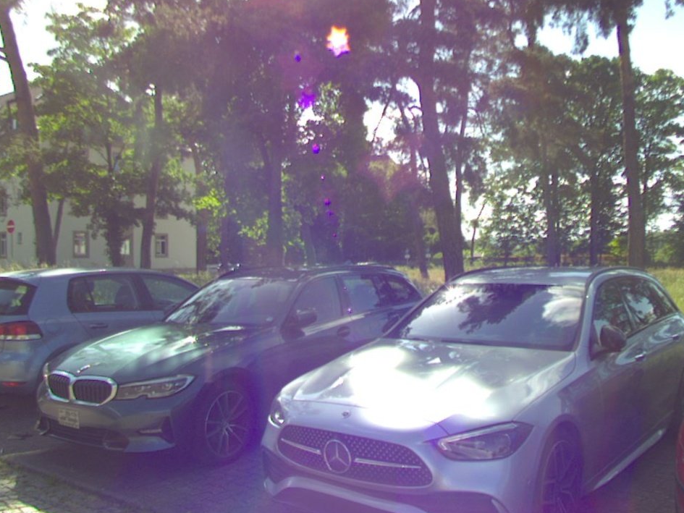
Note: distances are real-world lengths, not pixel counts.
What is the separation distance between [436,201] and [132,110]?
23.3m

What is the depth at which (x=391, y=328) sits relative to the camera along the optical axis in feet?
18.1

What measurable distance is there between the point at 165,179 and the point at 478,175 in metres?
23.4

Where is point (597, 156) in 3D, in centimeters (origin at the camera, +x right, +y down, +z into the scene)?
(1754, -669, 4973)

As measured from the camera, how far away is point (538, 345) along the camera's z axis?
4.53m

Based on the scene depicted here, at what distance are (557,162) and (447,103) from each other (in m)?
37.8

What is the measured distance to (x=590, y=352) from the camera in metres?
4.48

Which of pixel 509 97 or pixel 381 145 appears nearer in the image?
pixel 381 145

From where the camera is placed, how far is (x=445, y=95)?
12.2 m

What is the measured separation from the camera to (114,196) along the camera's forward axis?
34708mm

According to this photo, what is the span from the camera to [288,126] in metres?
11.0

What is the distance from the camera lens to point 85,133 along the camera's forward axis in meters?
32.4

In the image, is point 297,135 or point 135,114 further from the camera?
point 135,114

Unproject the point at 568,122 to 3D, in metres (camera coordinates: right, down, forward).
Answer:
(16.15, -9.29, 51.60)

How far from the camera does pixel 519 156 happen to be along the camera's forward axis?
13.7 m

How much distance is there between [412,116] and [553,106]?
3.46 metres

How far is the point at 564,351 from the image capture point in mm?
4400

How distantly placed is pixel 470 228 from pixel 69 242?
33013mm

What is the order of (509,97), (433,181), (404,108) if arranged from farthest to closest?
(433,181), (509,97), (404,108)

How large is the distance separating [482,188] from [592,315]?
10295 millimetres

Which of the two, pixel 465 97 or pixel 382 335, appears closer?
pixel 382 335

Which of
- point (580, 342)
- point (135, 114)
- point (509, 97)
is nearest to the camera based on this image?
point (580, 342)

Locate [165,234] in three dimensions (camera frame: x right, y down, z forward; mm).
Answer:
(-16600, -2062, 67744)
